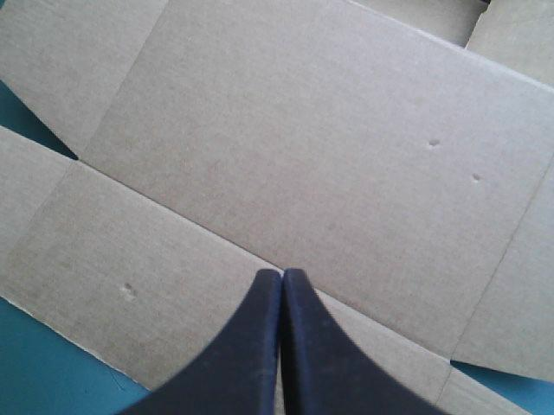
true distance pixel (71,122) to pixel (165,320): 6.6 in
the flat lid at (295,164) depth estimate: 11.9 in
viewer distance to pixel (324,195): 11.7 in
farther target (pixel (71,122), pixel (185,386)): pixel (71,122)
pixel (446,381) distance from lens: 10.7 in
pixel (165,320) depth value: 11.1 in
camera-to-pixel (517,233) distance: 11.1 in
range to pixel (301,182): 11.8 in
